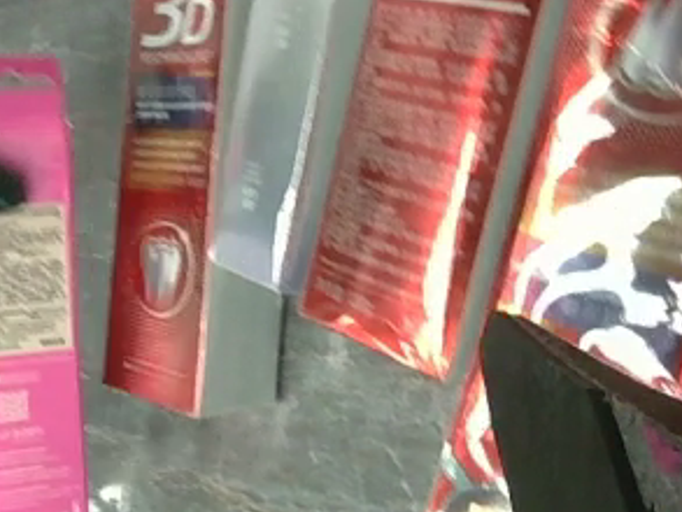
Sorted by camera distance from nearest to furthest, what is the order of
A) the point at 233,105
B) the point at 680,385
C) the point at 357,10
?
1. the point at 680,385
2. the point at 357,10
3. the point at 233,105

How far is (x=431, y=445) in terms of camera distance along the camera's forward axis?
304 millimetres

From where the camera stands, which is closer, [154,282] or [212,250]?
[212,250]

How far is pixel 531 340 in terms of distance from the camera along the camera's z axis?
13.3 centimetres

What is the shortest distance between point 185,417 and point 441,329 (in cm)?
16.4

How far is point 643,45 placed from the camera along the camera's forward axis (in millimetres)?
216

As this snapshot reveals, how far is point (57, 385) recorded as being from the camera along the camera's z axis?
1.060 ft

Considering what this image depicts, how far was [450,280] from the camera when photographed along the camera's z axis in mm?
250

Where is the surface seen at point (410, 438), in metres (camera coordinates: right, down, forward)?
(0.022, 0.060, 0.309)

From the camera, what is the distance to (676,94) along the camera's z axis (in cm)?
21.3

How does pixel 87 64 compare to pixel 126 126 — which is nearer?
pixel 126 126

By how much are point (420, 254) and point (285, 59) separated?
0.251 feet

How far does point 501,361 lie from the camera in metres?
0.146

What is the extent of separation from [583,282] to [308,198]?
0.294 ft

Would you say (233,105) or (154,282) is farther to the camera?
(154,282)

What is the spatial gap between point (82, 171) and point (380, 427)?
7.86 inches

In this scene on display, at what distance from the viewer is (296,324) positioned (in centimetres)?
34.0

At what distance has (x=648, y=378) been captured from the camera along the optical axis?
0.220 m

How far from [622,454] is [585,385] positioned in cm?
1.2

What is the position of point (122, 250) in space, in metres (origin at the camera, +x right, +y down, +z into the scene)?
(-0.084, -0.002, 0.343)

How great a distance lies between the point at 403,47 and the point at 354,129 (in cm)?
2.8

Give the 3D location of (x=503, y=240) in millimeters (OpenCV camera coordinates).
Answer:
(42, -4, 243)

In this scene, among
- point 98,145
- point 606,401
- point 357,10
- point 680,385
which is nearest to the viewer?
point 606,401
